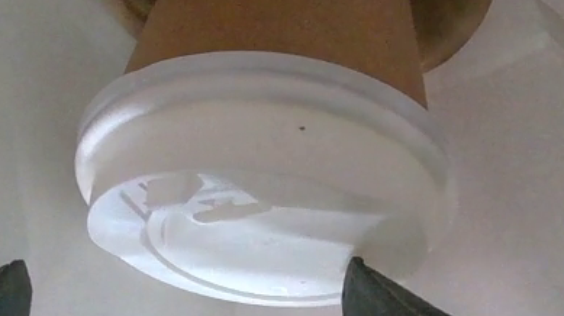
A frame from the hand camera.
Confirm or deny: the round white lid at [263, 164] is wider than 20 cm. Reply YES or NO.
NO
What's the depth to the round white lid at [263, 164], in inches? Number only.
4.8
